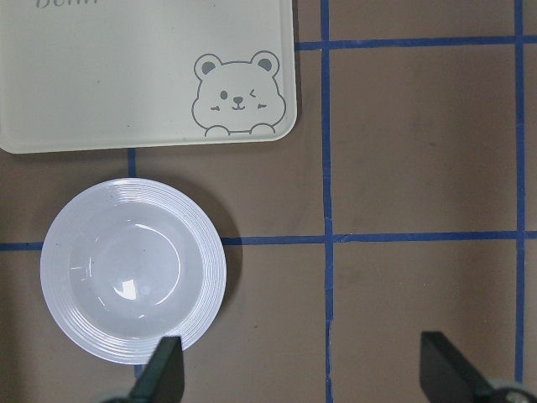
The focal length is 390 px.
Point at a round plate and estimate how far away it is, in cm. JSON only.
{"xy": [132, 260], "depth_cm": 48.1}
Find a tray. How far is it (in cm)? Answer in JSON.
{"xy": [99, 73], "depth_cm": 47.6}
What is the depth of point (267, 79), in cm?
47.1
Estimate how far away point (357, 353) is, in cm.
48.4
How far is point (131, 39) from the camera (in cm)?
47.3
